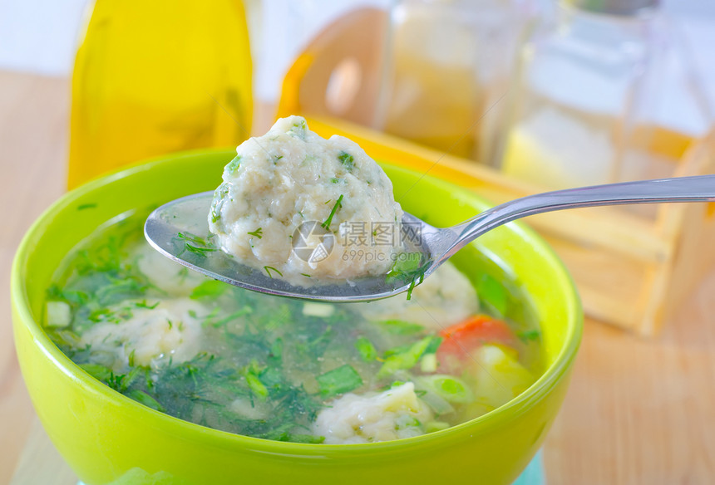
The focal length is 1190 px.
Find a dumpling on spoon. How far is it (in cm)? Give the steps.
Position in the image: (307, 206)
Edges: (220, 184), (400, 234)
Size in the image = √((400 − 220)² + (234 − 184)²) = 187 px
Real size ≈ 4.4 cm
Distance from the camera = focal length × real size ÷ size in the image = 1190 × 4.4 ÷ 187 = 28.0 cm
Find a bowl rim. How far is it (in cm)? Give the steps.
Position in the image: (268, 443)
Edges: (14, 306), (563, 373)
Size in the image = √((563 − 14)² + (373 − 306)²) = 553 px
Real size ≈ 12.0 cm
Distance from the camera = focal length × real size ÷ size in the image = 1190 × 12.0 ÷ 553 = 25.8 cm
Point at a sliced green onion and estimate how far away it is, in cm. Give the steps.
Position in the image: (339, 380)
Edges: (319, 386), (359, 375)
Size in the image = √((359 − 319)² + (386 − 375)²) = 41 px
Real size ≈ 1.0 cm
Distance from the camera = focal length × real size ÷ size in the image = 1190 × 1.0 ÷ 41 = 29.0 cm
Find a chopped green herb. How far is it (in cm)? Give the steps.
Position in the image: (404, 357)
Edges: (377, 375), (433, 337)
Size in the image = √((433 − 377)² + (375 − 337)²) = 68 px
Real size ≈ 1.7 cm
Distance from the camera = focal length × real size ÷ size in the image = 1190 × 1.7 ÷ 68 = 29.8 cm
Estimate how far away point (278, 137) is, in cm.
27.6
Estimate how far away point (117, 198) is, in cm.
32.5
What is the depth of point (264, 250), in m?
0.278
